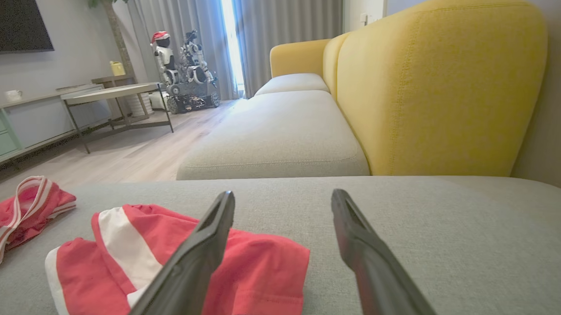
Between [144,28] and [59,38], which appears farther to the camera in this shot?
[144,28]

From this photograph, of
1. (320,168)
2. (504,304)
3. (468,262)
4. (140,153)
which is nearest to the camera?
(504,304)

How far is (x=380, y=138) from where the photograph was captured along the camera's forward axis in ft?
1.974

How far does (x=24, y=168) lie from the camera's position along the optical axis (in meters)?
1.837

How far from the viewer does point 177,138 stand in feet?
7.124

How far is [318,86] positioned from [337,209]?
182.2cm

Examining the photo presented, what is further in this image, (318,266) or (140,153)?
(140,153)

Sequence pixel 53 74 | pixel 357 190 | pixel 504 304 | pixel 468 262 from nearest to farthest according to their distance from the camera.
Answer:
1. pixel 504 304
2. pixel 468 262
3. pixel 357 190
4. pixel 53 74

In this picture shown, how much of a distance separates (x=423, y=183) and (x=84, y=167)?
2133mm

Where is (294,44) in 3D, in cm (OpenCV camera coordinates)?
(15.4, -127.6, 283.7)

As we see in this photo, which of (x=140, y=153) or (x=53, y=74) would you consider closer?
(x=140, y=153)

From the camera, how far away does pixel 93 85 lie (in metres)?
2.565

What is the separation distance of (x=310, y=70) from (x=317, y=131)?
7.235 feet

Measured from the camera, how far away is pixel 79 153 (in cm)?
204.9

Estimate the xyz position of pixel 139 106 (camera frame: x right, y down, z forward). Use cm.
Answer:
(-180.6, -65.4, 310.5)

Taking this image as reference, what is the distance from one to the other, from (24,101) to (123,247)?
95.88 inches

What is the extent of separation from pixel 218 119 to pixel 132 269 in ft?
8.421

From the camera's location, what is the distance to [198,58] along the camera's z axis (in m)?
3.340

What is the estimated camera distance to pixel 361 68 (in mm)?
805

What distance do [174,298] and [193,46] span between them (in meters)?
3.773

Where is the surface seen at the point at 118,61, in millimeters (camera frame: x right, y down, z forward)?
(-2125, -1260, 3196)

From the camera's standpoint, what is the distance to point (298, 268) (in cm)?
20.1

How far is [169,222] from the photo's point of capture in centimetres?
26.9
